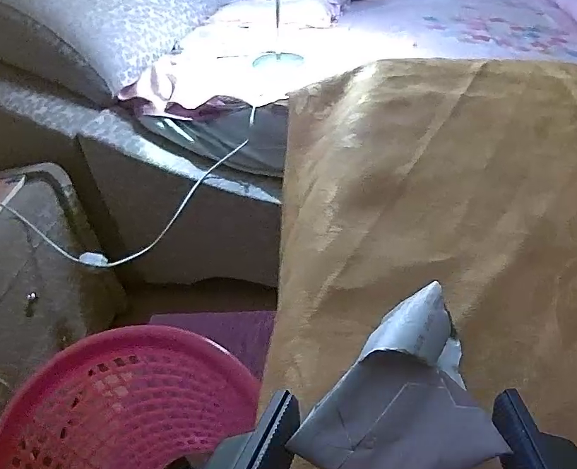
1. Find the distance between pixel (172, 260) and the camera. In centimetres, please. Tell me briefly.
Depth: 99 cm.
2. Find the distance between pixel (79, 377) and the camera. In centimetres, please. Tell me briefly.
Depth: 25 cm.
3. Find the distance between pixel (462, 10) and the camera. In centimetres, please. Tell me briefly.
Depth: 116 cm.
